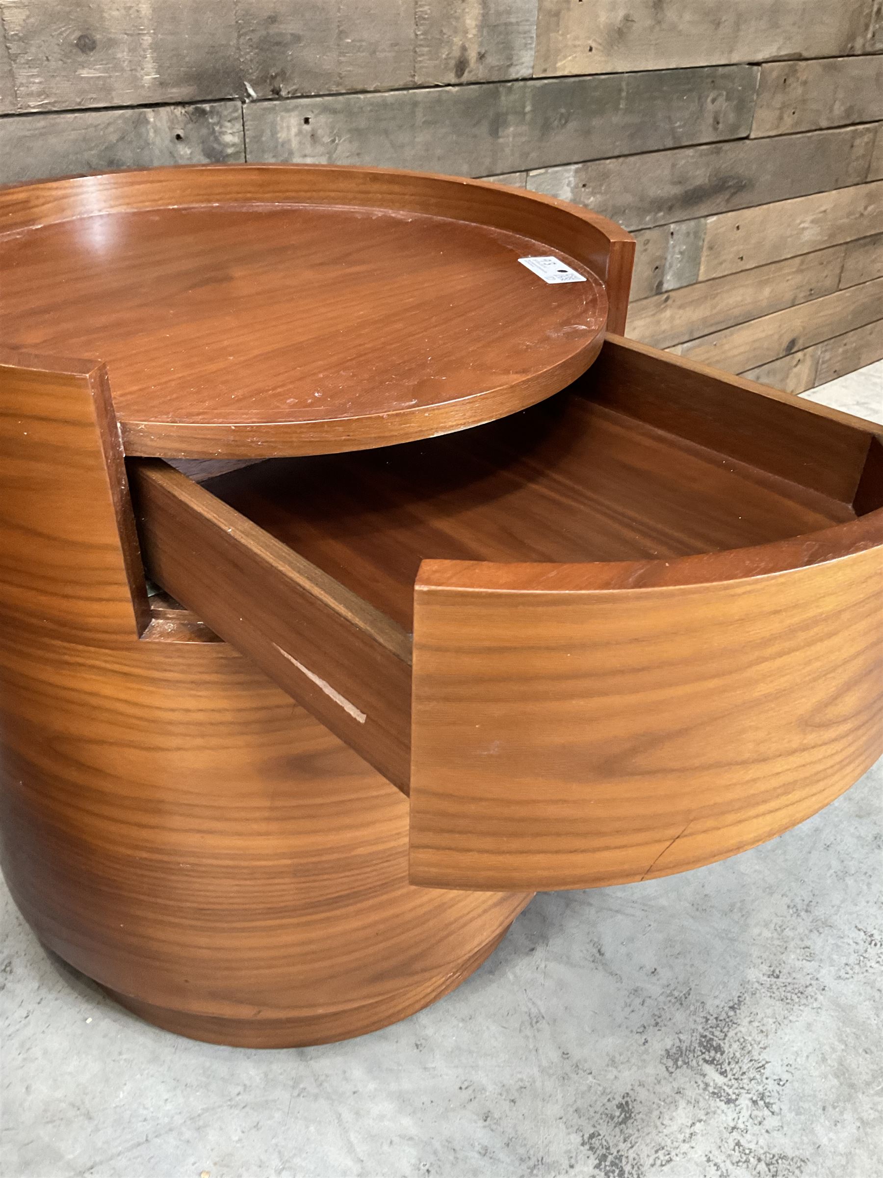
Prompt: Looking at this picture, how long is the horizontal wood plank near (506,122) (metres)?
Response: 0.70 metres

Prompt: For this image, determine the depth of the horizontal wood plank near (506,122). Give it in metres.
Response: 2.19 metres

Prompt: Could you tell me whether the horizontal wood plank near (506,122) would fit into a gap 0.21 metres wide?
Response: yes

